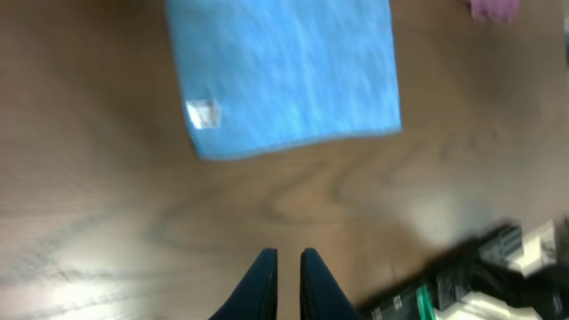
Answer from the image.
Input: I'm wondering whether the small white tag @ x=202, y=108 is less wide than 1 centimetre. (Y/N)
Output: N
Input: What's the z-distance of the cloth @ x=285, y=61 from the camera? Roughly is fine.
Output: 33 centimetres
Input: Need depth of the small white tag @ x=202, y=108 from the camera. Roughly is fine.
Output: 28 centimetres
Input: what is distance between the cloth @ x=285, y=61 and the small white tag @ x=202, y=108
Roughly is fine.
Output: 11 centimetres
